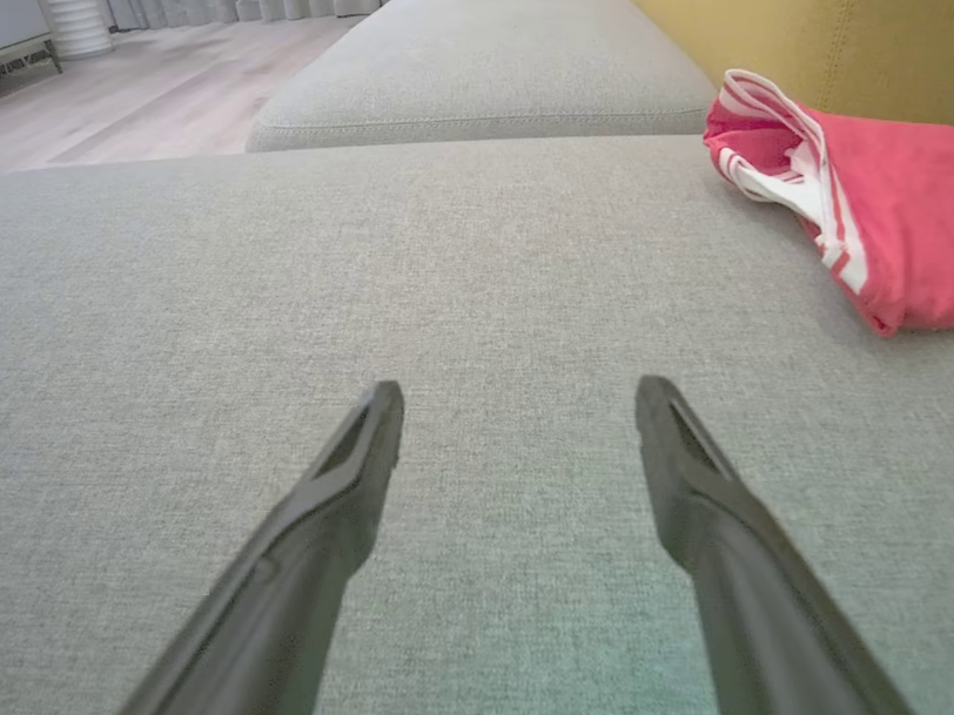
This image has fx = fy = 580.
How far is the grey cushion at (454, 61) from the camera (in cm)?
74.0
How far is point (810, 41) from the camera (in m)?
0.534
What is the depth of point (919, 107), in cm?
52.4
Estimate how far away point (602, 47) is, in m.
0.718
